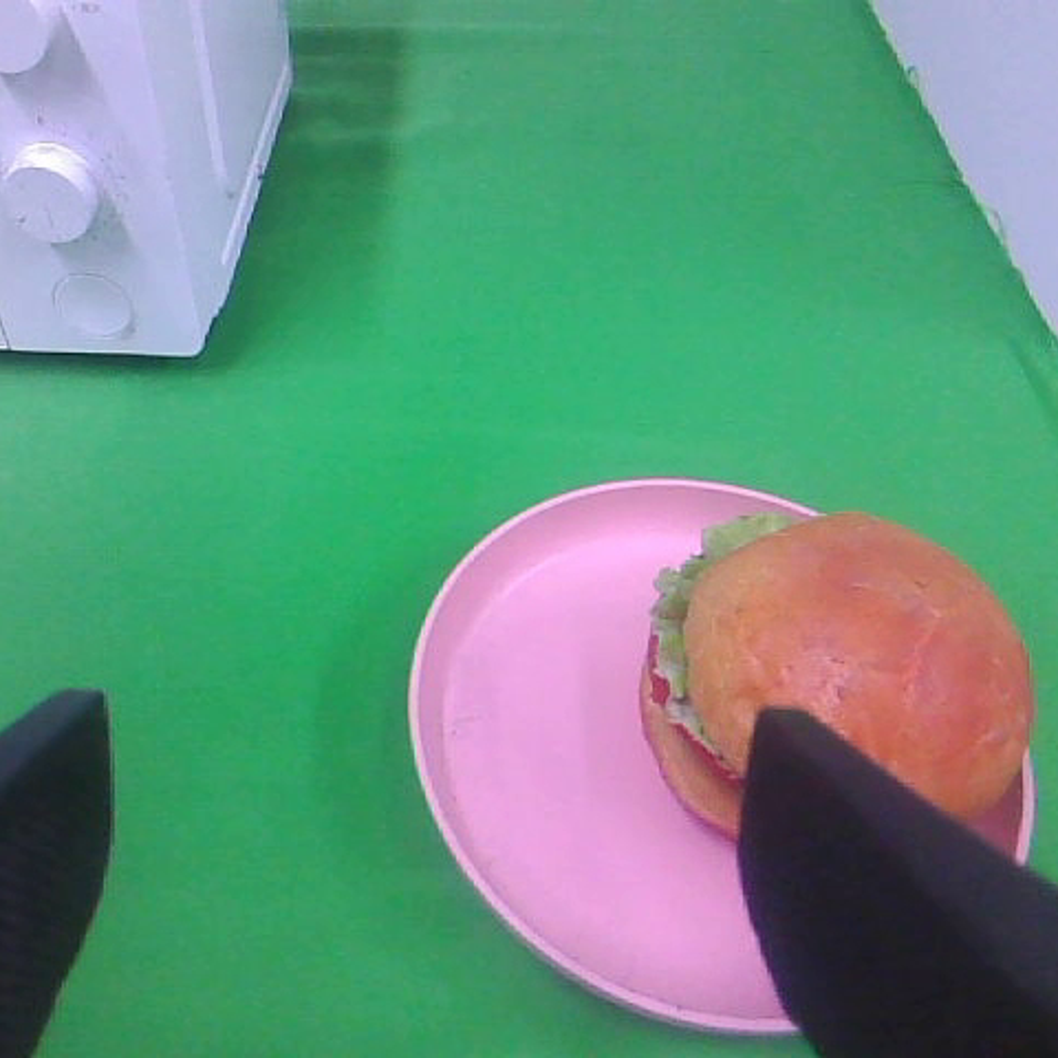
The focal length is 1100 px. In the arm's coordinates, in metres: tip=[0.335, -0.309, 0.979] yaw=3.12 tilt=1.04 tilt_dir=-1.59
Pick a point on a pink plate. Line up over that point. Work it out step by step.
Pink plate: pixel (527, 750)
Where the gripper would land: below the image
Offset right in the image: about 0.038 m
Offset up in the image: about 0.119 m
Image right, in the arm's axes = (cos(yaw), sin(yaw)) = (cos(3.12), sin(3.12)) = (-1.000, 0.022)
Image up, in the arm's axes = (-sin(yaw), cos(yaw)) = (-0.022, -1.000)
Move = offset right * image right + offset up * image up = 0.038 * (-1.000, 0.022) + 0.119 * (-0.022, -1.000) = (-0.041, -0.118) m
Goal = tip + move = (0.335, -0.309) + (-0.041, -0.118) = (0.294, -0.427) m
Distance to move = sqrt((-0.041)^2 + (-0.118)^2) = 0.125 m
Lined up before the move (within 0.02 m)? 0.125 >= 0.02, so no
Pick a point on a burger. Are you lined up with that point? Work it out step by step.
Burger: pixel (847, 662)
Where the gripper would land: below the image
Offset right in the image: about 0.120 m
Offset up in the image: about 0.105 m
Image right, in the arm's axes = (cos(yaw), sin(yaw)) = (cos(3.12), sin(3.12)) = (-1.000, 0.022)
Image up, in the arm's axes = (-sin(yaw), cos(yaw)) = (-0.022, -1.000)
Move = offset right * image right + offset up * image up = 0.120 * (-1.000, 0.022) + 0.105 * (-0.022, -1.000) = (-0.122, -0.102) m
Goal = tip + move = (0.335, -0.309) + (-0.122, -0.102) = (0.213, -0.411) m
Distance to move = sqrt((-0.122)^2 + (-0.102)^2) = 0.159 m
Lined up (within 0.02 m)? 0.159 >= 0.02, so no
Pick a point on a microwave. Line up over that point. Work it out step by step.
Microwave: pixel (20, 155)
Where the gripper would land: below the image
Offset right in the image: about -0.162 m
Offset up in the image: about 0.338 m
Image right, in the arm's axes = (cos(yaw), sin(yaw)) = (cos(3.12), sin(3.12)) = (-1.000, 0.022)
Image up, in the arm's axes = (-sin(yaw), cos(yaw)) = (-0.022, -1.000)
Move = offset right * image right + offset up * image up = -0.162 * (-1.000, 0.022) + 0.338 * (-0.022, -1.000) = (0.155, -0.342) m
Goal = tip + move = (0.335, -0.309) + (0.155, -0.342) = (0.490, -0.651) m
Distance to move = sqrt(0.155^2 + (-0.342)^2) = 0.375 m
Lined up before the move (within 0.02 m)? 0.375 >= 0.02, so no
